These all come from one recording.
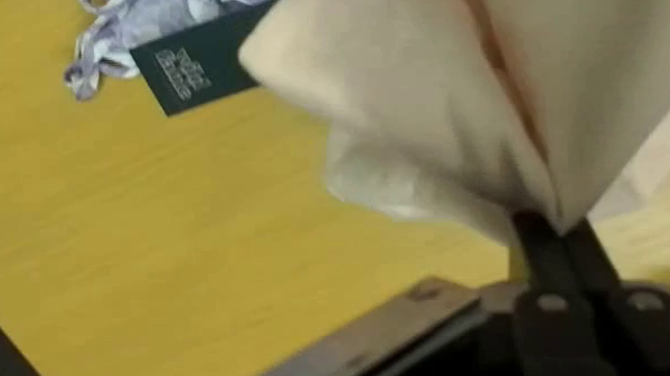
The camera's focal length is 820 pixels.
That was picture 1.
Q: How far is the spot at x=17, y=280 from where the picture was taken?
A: roughly 50 cm
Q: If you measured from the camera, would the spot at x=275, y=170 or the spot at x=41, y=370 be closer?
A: the spot at x=275, y=170
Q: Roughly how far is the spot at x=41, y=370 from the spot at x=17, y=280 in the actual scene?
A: roughly 7 cm
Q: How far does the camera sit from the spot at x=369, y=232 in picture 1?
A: roughly 43 cm
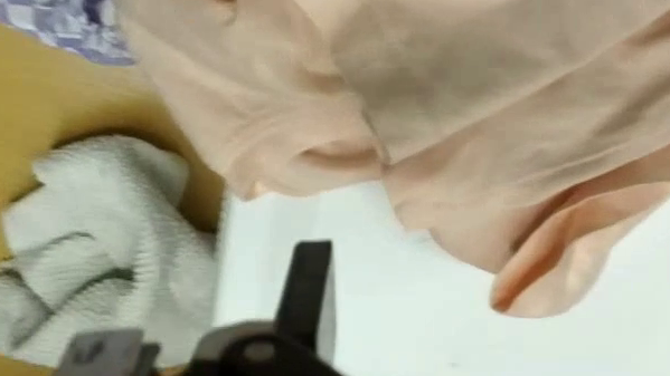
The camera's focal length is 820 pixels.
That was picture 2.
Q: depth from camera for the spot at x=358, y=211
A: roughly 38 cm
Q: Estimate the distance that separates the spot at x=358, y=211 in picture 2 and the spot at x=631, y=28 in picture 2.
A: roughly 15 cm
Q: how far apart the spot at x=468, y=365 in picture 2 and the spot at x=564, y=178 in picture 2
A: roughly 15 cm
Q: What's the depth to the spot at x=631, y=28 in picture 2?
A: roughly 30 cm
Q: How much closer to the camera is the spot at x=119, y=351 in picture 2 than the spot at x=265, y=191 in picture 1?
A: 32 cm
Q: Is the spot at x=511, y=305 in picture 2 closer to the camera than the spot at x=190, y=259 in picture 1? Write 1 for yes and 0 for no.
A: 1
